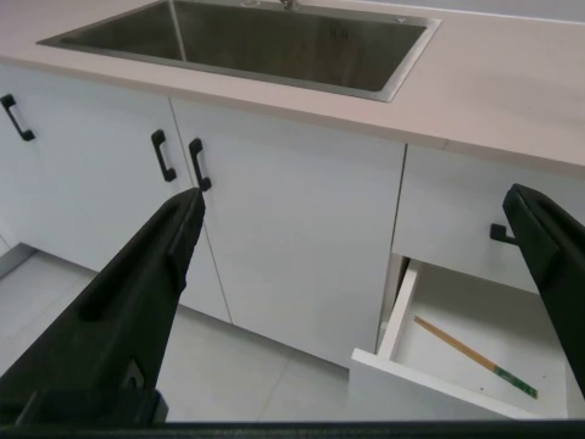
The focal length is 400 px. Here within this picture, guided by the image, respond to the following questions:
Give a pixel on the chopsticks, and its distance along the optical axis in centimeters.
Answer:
(475,357), 67.7 centimeters

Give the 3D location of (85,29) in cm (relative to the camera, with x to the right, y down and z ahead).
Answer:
(-41.5, -38.4, 84.5)

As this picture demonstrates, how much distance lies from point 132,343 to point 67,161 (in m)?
0.94

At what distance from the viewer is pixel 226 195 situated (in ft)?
2.41

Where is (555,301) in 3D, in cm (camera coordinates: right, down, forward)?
(7.0, 2.2, 9.9)

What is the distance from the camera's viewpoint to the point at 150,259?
9.9 cm

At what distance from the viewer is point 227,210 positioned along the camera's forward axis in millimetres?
758

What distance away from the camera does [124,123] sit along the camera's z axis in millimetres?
736

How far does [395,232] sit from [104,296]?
565mm

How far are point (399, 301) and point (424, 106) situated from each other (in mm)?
301

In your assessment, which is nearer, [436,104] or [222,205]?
[436,104]

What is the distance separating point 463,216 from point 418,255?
0.361 feet

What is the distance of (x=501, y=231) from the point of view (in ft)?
1.70

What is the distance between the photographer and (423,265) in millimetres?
661

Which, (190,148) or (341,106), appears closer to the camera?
(341,106)

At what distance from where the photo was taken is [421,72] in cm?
62.5

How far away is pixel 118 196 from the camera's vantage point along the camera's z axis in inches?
35.20

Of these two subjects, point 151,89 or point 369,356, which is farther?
point 151,89
